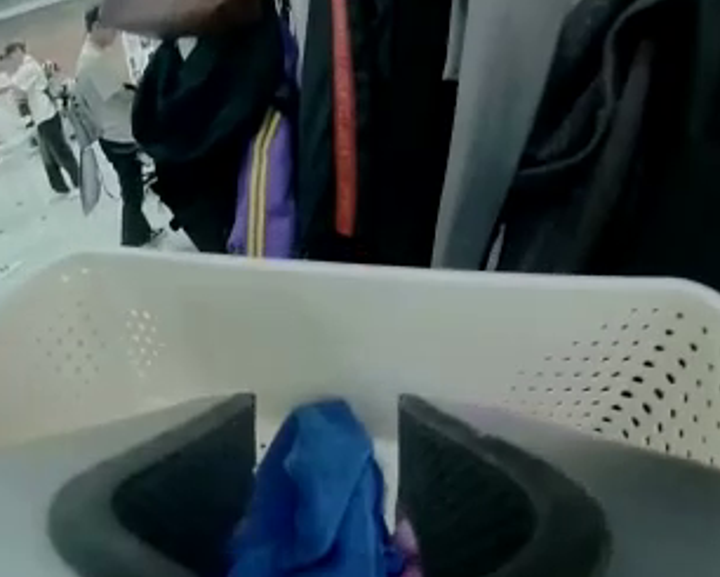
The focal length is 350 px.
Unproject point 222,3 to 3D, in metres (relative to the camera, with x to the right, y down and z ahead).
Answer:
(-0.179, -0.374, 0.355)

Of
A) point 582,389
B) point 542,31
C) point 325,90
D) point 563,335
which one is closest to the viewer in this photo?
point 563,335

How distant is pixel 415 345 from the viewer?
0.17 metres

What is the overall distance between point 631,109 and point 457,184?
17.0 centimetres

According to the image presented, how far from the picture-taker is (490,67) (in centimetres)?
25.0

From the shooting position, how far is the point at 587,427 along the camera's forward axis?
192mm

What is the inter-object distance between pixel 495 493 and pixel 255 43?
0.59 meters

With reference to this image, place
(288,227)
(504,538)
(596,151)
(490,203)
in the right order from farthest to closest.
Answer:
(288,227) > (490,203) > (596,151) > (504,538)

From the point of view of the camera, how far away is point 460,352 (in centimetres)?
16.8

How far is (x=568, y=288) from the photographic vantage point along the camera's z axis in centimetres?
14.0

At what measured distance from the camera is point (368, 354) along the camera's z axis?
177 mm

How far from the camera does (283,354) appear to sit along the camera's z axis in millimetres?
186

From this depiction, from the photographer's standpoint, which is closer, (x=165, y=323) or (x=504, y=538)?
(x=504, y=538)

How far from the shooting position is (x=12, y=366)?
0.476ft

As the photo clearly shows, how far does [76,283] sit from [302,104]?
38.0cm

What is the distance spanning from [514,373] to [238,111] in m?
0.54

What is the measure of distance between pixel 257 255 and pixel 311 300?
52.4cm

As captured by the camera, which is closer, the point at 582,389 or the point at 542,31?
the point at 582,389

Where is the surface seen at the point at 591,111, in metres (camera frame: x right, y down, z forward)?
(0.218, -0.153, 0.274)

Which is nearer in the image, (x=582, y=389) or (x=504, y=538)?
(x=504, y=538)

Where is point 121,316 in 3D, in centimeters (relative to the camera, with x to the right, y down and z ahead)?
(-14.8, 2.2, 19.5)

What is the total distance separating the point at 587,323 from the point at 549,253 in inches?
9.67

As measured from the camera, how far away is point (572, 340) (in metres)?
0.15
